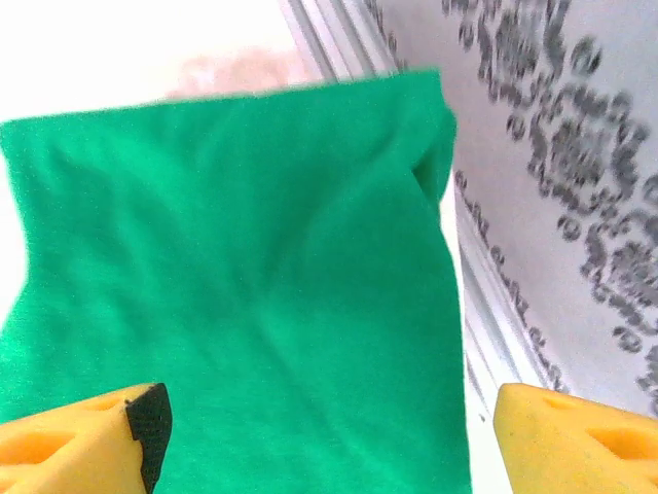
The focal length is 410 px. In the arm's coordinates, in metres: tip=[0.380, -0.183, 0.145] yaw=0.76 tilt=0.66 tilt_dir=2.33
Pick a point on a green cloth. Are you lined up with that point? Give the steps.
Green cloth: pixel (177, 216)
Going straight down, the gripper lands at: (328, 363)
Offset right in the image ≈ -0.062 m
Offset up in the image ≈ 0.063 m
Image right, in the arm's axes = (cos(yaw), sin(yaw)) = (cos(0.76), sin(0.76)) = (0.725, 0.689)
Image up, in the arm's axes = (-sin(yaw), cos(yaw)) = (-0.689, 0.725)
Move = offset right · image right + offset up · image up = -0.062 · (0.725, 0.689) + 0.063 · (-0.689, 0.725) = (-0.088, 0.003) m
Target = tip + move = (0.380, -0.183) + (-0.088, 0.003) = (0.292, -0.180) m
Distance to move = √((-0.088)² + 0.003²) = 0.088 m
Lined up (within 0.02 m)? 0.088 ≥ 0.02, so no
